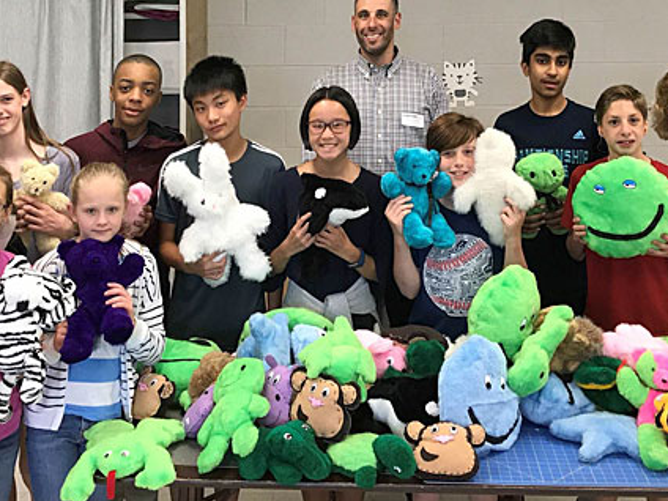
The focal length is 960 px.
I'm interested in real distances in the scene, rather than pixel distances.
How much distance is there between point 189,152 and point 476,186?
0.90 metres

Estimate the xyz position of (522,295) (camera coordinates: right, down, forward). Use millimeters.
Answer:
(500, 119, 2554)

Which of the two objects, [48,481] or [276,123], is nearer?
[48,481]

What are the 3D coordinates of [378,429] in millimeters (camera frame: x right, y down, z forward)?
(116, 463, 2478)

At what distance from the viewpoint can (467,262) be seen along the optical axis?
9.39ft

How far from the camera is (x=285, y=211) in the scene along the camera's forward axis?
2.96 metres

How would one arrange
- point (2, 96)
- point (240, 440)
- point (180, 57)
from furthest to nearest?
point (180, 57)
point (2, 96)
point (240, 440)

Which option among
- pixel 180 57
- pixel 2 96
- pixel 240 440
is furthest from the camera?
pixel 180 57

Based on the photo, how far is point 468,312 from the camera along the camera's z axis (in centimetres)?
276

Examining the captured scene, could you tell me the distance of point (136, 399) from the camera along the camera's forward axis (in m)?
2.57

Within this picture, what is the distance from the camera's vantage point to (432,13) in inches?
179

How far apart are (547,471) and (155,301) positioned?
1111 mm

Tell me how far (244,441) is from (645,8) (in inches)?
126

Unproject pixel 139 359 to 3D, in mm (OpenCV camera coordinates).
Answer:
(-526, 296, 2585)

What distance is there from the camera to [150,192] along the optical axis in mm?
2966

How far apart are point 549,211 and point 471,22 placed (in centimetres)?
174

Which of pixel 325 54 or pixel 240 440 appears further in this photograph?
pixel 325 54

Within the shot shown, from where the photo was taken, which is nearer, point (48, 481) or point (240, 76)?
point (48, 481)

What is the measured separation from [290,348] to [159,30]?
2.11 metres

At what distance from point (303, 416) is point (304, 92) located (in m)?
2.54

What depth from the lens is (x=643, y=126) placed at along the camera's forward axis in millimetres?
2935

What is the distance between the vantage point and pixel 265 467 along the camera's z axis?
7.42 ft

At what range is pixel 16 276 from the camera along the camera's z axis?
2.35m
